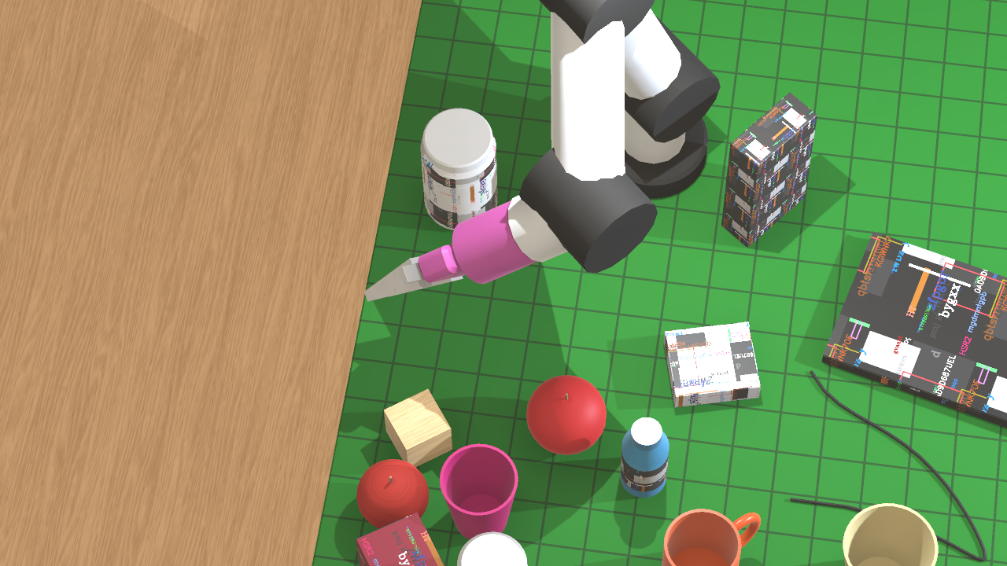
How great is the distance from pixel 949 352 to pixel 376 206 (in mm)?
1267

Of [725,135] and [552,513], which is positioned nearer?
[552,513]

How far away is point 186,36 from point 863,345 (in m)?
1.532

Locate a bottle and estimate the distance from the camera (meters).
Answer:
(644, 458), 2.713 meters

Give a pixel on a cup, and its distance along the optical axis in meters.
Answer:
(479, 488), 2.775 meters

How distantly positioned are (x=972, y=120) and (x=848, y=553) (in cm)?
55.5

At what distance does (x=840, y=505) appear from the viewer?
277.3 centimetres

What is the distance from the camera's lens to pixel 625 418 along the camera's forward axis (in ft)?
9.271

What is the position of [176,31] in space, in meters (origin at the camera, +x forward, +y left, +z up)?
(4.068, 0.476, 0.367)

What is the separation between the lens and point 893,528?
270.2 cm

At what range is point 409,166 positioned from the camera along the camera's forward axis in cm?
297.0

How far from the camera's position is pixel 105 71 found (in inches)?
158.90

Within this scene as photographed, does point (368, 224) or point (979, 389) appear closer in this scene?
point (979, 389)

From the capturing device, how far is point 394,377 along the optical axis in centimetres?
285.1

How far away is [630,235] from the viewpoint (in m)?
2.621

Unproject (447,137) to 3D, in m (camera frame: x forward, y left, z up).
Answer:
(2.832, 0.057, 0.147)

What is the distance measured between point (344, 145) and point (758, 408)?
1281 mm

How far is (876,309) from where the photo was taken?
286.4 centimetres

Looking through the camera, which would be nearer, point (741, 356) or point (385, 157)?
point (741, 356)
